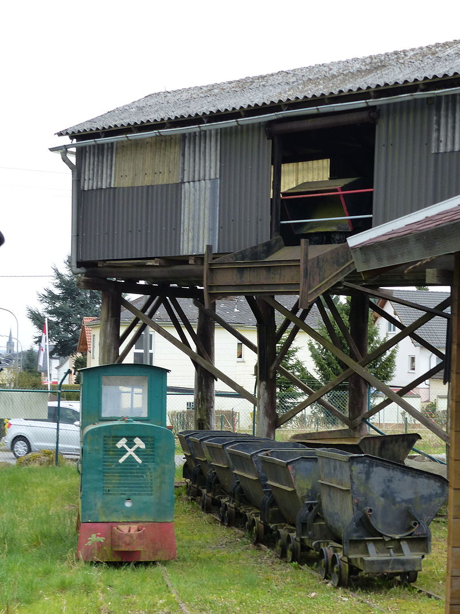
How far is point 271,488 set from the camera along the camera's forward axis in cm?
1123

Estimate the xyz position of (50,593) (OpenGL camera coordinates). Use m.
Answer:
(-1.94, -3.09, -8.37)

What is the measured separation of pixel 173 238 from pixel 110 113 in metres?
4.23

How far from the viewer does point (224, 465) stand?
1352 centimetres

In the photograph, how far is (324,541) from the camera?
391 inches

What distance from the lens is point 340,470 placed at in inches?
367

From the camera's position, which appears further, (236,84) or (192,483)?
(236,84)

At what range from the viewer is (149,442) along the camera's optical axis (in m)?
10.1

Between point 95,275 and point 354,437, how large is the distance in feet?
22.6

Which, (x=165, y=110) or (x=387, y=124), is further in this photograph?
(x=165, y=110)

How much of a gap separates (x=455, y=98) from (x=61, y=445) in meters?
15.2

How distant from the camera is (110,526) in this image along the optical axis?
982 centimetres

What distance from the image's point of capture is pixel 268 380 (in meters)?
16.9

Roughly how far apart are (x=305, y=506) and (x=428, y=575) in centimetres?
180

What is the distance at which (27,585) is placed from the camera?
843 cm

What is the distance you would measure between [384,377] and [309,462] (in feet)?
91.5

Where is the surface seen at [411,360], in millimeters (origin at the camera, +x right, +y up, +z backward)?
(14087, -4139, -59938)

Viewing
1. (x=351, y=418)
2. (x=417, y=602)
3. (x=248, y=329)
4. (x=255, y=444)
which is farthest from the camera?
(x=248, y=329)

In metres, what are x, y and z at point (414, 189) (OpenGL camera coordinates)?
(3.30, 2.09, -13.80)

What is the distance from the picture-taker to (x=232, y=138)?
15.8 metres

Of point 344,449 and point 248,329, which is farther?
point 248,329

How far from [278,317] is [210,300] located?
1417 inches

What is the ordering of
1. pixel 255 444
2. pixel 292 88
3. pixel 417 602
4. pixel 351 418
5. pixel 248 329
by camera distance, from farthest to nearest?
pixel 248 329 → pixel 351 418 → pixel 292 88 → pixel 255 444 → pixel 417 602
